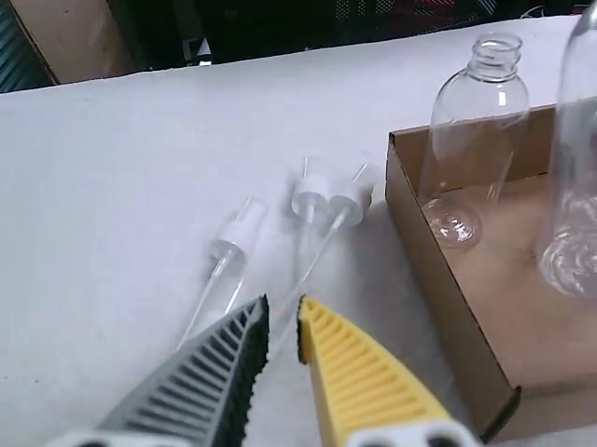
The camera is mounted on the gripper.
[request] What depth does the camera see the spot at (297, 398) at? Reply in plain English.
[reply] The picture puts the spot at (297, 398) at a depth of 19.6 cm.
[request] What distance separates the box near (438, 269) from the camera? Reply in plain English.
[reply] The distance from the camera to the box near (438, 269) comes out to 19.3 cm.
[request] The spot at (47, 362) from the box near (438, 269), distance? Reply in plain English.
[reply] A string stretched from the spot at (47, 362) to the box near (438, 269) would measure 20.3 cm.
[request] The spot at (489, 370) further away than the spot at (47, 362)?
[reply] No.
[request] What's the z-distance of the spot at (6, 54) from the camera? Reply in plain English.
[reply] The spot at (6, 54) is at a depth of 100.2 cm.
[request] I'd like the distance from the camera to the spot at (73, 151). Reply in plain English.
[reply] In camera coordinates, the spot at (73, 151) has a depth of 35.2 cm.
